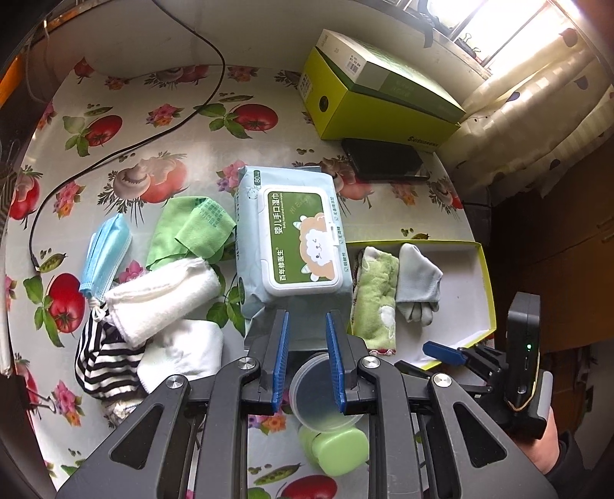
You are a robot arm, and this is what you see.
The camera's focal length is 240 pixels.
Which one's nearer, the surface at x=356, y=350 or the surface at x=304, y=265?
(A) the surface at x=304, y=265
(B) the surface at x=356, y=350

(B)

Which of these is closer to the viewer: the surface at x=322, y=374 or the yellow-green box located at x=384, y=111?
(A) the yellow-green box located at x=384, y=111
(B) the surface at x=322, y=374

(B)

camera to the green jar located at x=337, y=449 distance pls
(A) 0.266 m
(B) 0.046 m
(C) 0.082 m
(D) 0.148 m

(D)

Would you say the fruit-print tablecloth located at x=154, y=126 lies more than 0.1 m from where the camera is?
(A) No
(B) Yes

(B)

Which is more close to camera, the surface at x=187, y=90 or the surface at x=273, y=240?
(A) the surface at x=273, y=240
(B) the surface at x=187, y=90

(A)

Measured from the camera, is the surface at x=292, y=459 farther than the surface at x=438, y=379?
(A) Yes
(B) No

(A)

